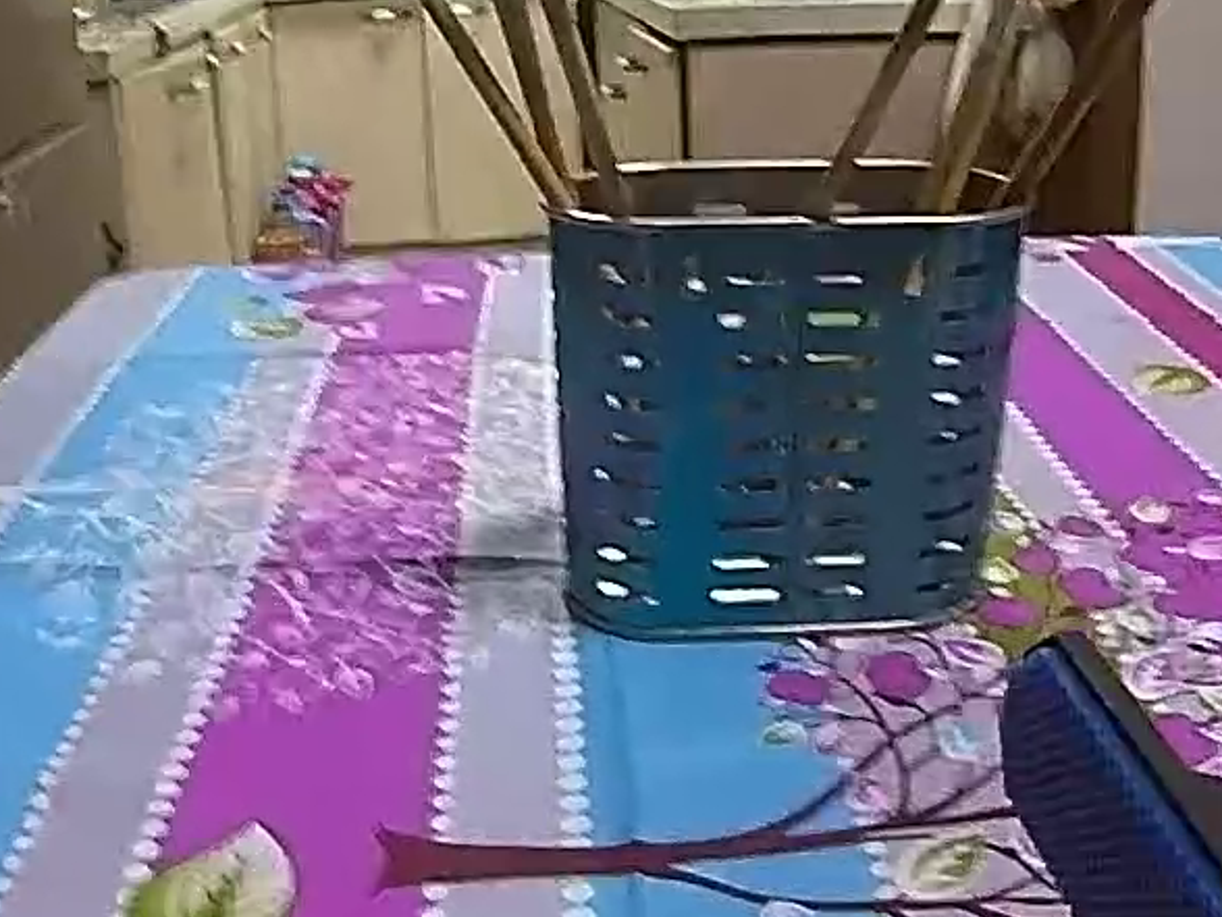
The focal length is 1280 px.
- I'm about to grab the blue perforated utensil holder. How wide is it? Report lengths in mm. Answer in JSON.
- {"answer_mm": 143}
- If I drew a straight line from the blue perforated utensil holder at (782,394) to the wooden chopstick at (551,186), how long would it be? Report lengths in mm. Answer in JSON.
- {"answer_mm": 96}
